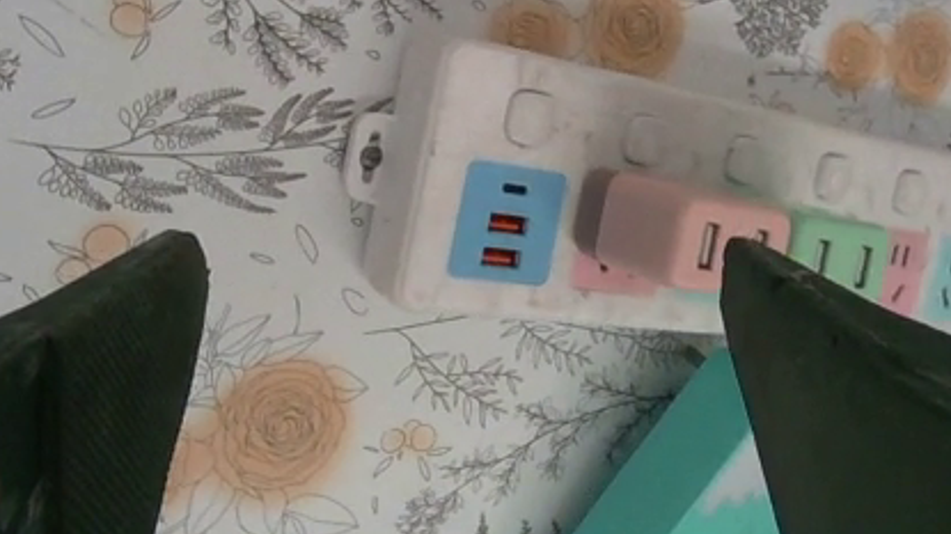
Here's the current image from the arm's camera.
Q: How much reach is still needed along the approach axis to get level with the power strip at (489, 147)? (in millimeters)
A: 79
Q: The pink plug at (667, 230), left of the hand or right of it?
A: right
Q: Would the gripper still be short of the pink plug at (667, 230) after advancing 110 millimeters in the direction it points? Return a boolean.
A: false
